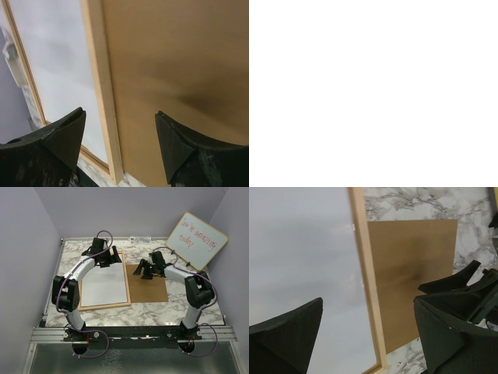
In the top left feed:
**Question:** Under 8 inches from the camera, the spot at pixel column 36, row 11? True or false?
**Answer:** False.

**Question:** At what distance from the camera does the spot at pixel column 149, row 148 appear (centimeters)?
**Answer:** 22.2 centimeters.

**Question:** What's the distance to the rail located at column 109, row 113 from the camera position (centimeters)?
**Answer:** 23.8 centimeters.

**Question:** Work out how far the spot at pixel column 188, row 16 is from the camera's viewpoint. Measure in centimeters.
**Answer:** 13.1 centimeters.

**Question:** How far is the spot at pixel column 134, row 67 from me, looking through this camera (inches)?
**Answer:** 7.4 inches.

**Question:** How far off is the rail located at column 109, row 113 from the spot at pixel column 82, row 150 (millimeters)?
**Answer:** 205 millimeters.

